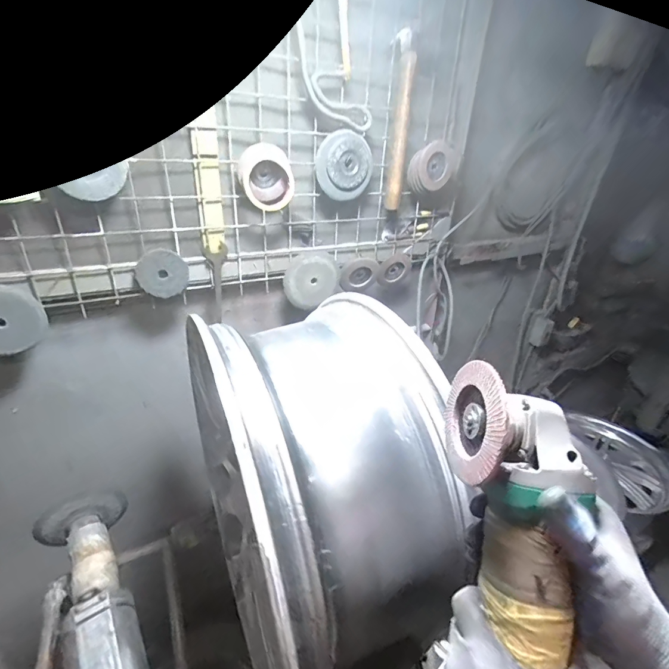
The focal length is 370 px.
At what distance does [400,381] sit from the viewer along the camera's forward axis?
0.422m

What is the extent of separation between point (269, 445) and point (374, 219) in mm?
587

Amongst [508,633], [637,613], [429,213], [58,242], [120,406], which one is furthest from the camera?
[429,213]

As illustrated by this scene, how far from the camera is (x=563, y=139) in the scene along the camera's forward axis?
89.3cm

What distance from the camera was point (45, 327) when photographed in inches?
22.99

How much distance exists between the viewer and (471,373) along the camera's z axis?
305 millimetres

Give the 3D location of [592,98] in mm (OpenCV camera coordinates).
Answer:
(512, -469, 744)

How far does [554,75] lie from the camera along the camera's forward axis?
31.76 inches

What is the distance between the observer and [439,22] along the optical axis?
68.0 centimetres

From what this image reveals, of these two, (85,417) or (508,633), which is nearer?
(508,633)

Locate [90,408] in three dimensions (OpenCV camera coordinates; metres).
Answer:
(-0.470, 0.142, 0.720)

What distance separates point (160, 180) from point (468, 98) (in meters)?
0.611

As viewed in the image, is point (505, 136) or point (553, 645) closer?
point (553, 645)

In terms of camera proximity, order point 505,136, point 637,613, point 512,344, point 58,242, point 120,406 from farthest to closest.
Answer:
point 512,344
point 505,136
point 120,406
point 58,242
point 637,613

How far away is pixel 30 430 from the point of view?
2.205 ft

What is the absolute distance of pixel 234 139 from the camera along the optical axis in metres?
0.614

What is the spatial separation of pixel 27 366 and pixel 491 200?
1.095m

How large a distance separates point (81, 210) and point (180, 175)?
15.4 cm

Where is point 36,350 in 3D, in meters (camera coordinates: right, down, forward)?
(-0.513, 0.027, 0.644)

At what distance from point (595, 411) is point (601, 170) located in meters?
1.296

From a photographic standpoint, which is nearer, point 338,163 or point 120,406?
point 338,163

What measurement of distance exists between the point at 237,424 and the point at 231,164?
0.481 meters

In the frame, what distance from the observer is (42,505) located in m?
0.708
